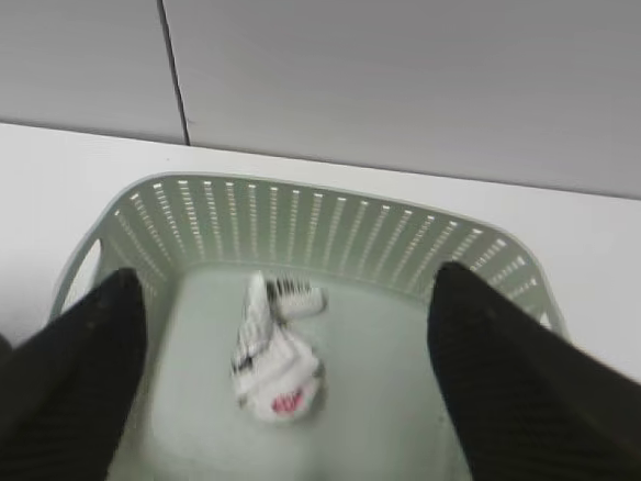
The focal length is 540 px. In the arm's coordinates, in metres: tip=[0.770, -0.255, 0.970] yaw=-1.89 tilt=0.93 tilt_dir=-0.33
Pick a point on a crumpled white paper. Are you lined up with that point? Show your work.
Crumpled white paper: pixel (272, 356)
Going straight down, the gripper lands at: (283, 408)
Offset right in the picture ~ -0.005 m
Offset up in the picture ~ 0.025 m
Picture right, in the arm's axes = (cos(yaw), sin(yaw)) = (cos(-1.89), sin(-1.89)) = (-0.314, -0.949)
Picture up, in the arm's axes = (-sin(yaw), cos(yaw)) = (0.949, -0.314)
Move = offset right * picture right + offset up * picture up = -0.005 * (-0.314, -0.949) + 0.025 * (0.949, -0.314) = (0.025, -0.003) m
New position = tip + move = (0.770, -0.255) + (0.025, -0.003) = (0.795, -0.258) m
Length of the move = sqrt(0.025**2 + (-0.003)**2) = 0.025 m
Lined up (within 0.02 m)? 0.025 >= 0.02, so no
